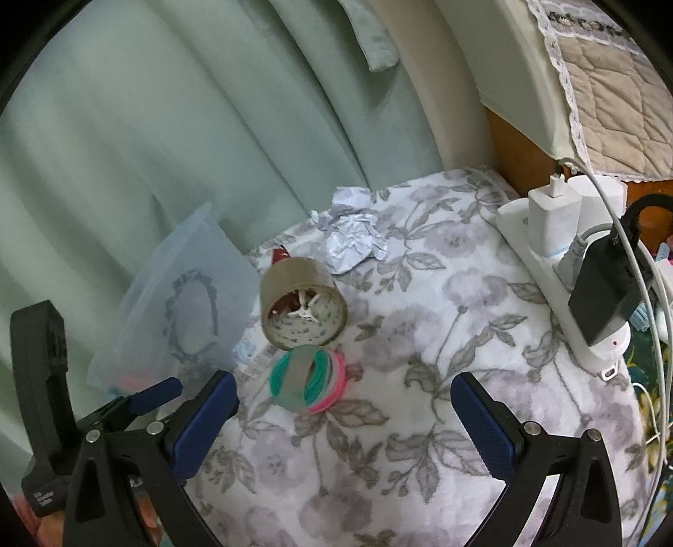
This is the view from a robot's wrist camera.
Q1. Which of point [132, 195] and point [501, 380] is at the greater distance from the camera?
A1. Point [132, 195]

Q2. Along the viewing direction, how far away is point [314, 383], in inches? Round it.
A2. About 8 in

Q3. what's the real distance point [132, 195] to point [314, 383]
Report lengths in inches. Round it.
A3. About 19 in

